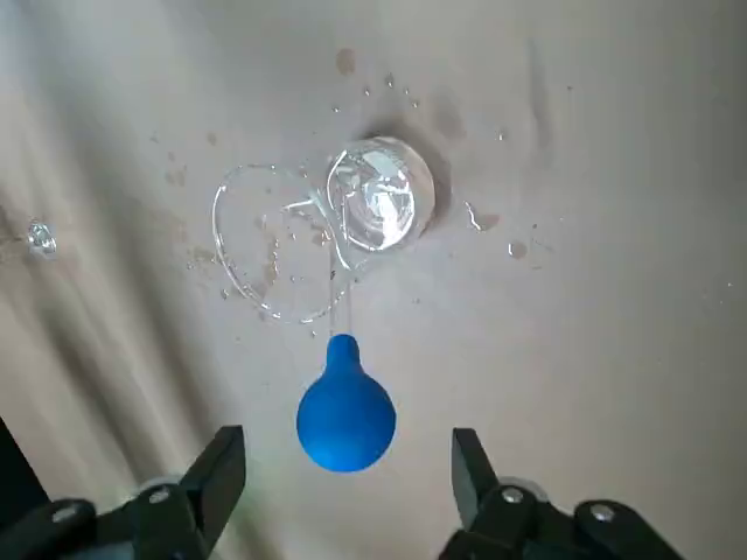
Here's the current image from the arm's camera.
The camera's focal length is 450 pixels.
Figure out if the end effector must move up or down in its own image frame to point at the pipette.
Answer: up
